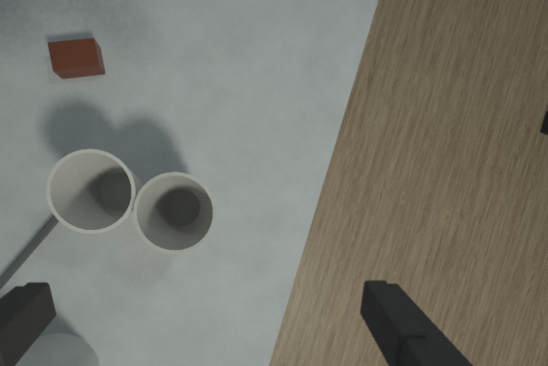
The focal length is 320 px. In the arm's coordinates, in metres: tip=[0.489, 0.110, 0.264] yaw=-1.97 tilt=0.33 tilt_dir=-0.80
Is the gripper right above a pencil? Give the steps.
Pencil: at (21, 258)
Going straight down, the gripper lands at: (201, 226)
Error right in the picture ≈ -0.189 m
Error up in the picture ≈ -0.035 m
Picture right, in the arm's axes = (cos(yaw), sin(yaw)) = (cos(-1.97), sin(-1.97)) = (-0.389, -0.921)
Picture up, in the arm's axes = (-sin(yaw), cos(yaw)) = (0.921, -0.389)
Move = error right × picture right + error up × picture up = -0.189 × (-0.389, -0.921) + (-0.035) × (0.921, -0.389) = (0.041, 0.188) m
Target = tip + move = (0.489, 0.110) + (0.041, 0.188) = (0.530, 0.298) m
Length of the move = √(0.041² + 0.188²) = 0.192 m
Lined up (within 0.02 m)? 0.192 ≥ 0.02, so no
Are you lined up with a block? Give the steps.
Block: at (76, 58)
Going straight down, the gripper lands at: (201, 226)
Error right in the picture ≈ -0.123 m
Error up in the picture ≈ 0.168 m
Picture right, in the arm's axes = (cos(yaw), sin(yaw)) = (cos(-1.97), sin(-1.97)) = (-0.389, -0.921)
Picture up, in the arm's axes = (-sin(yaw), cos(yaw)) = (0.921, -0.389)
Move = error right × picture right + error up × picture up = -0.123 × (-0.389, -0.921) + 0.168 × (0.921, -0.389) = (0.203, 0.048) m
Target = tip + move = (0.489, 0.110) + (0.203, 0.048) = (0.692, 0.158) m
Length of the move = √(0.203² + 0.048²) = 0.209 m
Lined up (within 0.02 m)? 0.209 ≥ 0.02, so no
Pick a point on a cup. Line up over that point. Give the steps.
Cup: at (91, 191)
Going straight down, the gripper lands at: (201, 226)
Error right in the picture ≈ -0.112 m
Error up in the picture ≈ 0.035 m
Picture right, in the arm's axes = (cos(yaw), sin(yaw)) = (cos(-1.97), sin(-1.97)) = (-0.389, -0.921)
Picture up, in the arm's axes = (-sin(yaw), cos(yaw)) = (0.921, -0.389)
Move = error right × picture right + error up × picture up = -0.112 × (-0.389, -0.921) + 0.035 × (0.921, -0.389) = (0.076, 0.090) m
Target = tip + move = (0.489, 0.110) + (0.076, 0.090) = (0.565, 0.200) m
Length of the move = √(0.076² + 0.090²) = 0.118 m
Lined up before the move (within 0.02 m)? 0.118 ≥ 0.02, so no
